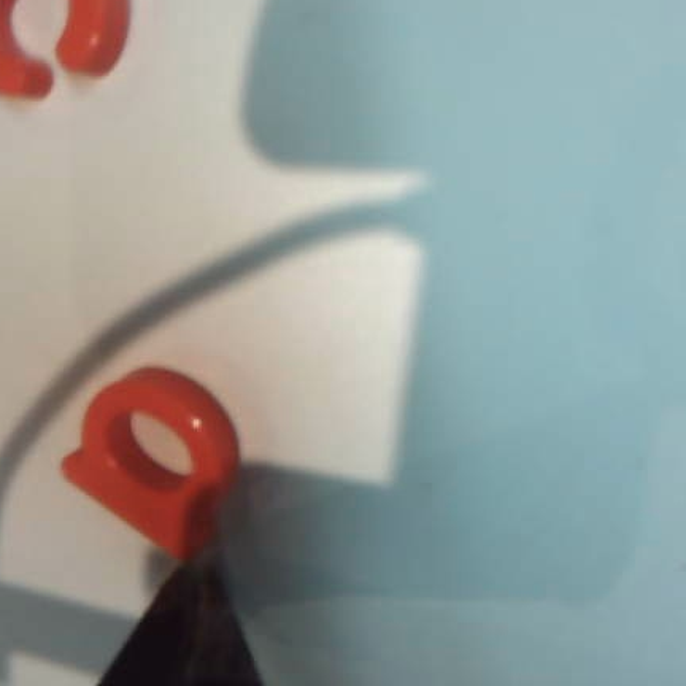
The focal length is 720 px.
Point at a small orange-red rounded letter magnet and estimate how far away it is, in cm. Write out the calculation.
Pixel: (170, 507)
Endpoints: (92, 401), (224, 498)
Span in pixels = sqrt((224 - 92)**2 + (498 - 401)**2) = 164 px
Actual span ~ 2.3 cm
Distance = focal length * actual span / span in pixels = 720 * 2.3 / 164 = 10.1 cm
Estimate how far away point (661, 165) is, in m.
0.074
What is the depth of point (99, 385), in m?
0.105
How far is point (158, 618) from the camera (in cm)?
8.4
